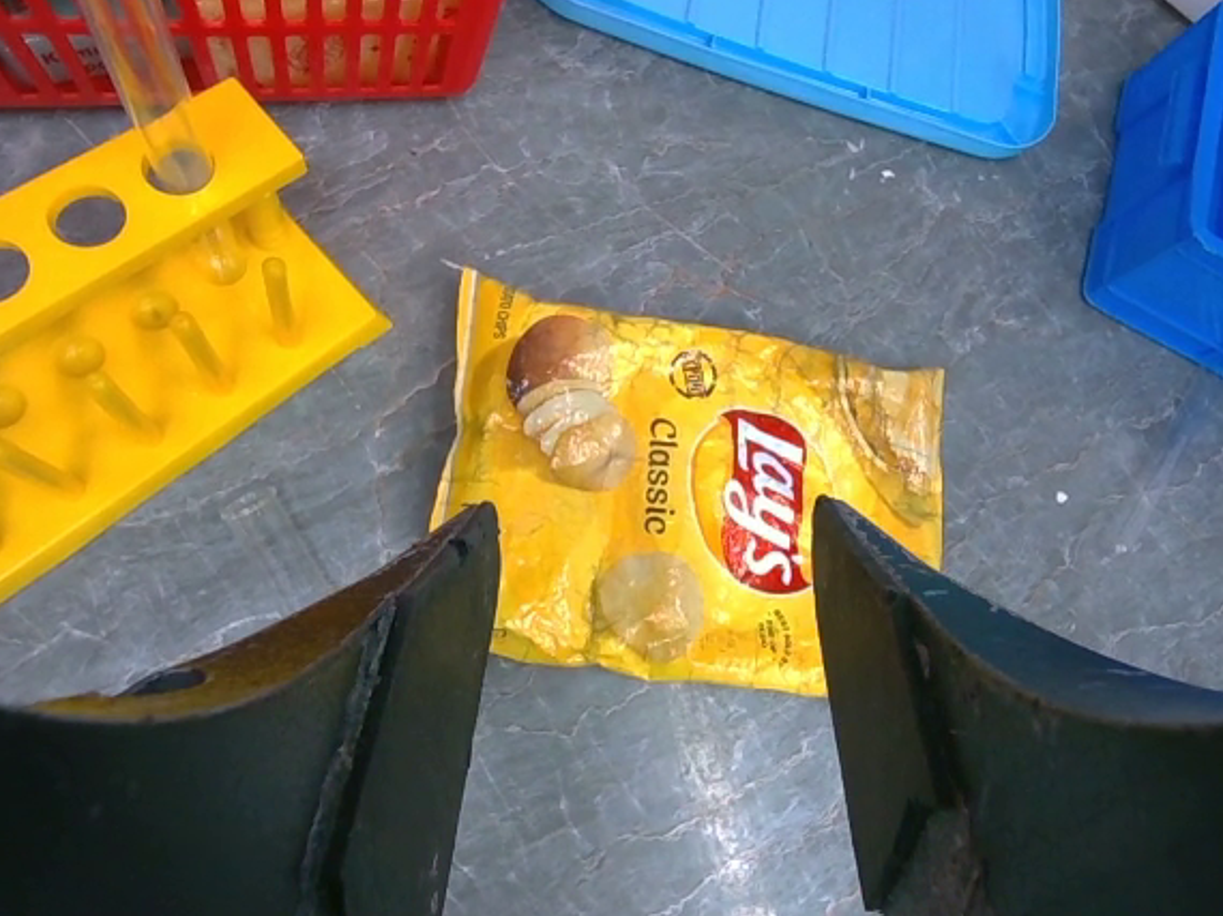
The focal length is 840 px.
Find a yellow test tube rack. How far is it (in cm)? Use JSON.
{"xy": [134, 350], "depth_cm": 33.0}
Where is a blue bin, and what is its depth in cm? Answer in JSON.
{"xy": [1202, 194], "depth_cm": 42.7}
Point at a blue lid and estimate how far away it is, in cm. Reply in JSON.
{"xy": [902, 16], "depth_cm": 50.7}
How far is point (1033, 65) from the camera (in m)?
0.520
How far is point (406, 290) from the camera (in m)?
0.381
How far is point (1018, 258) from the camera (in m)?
0.490
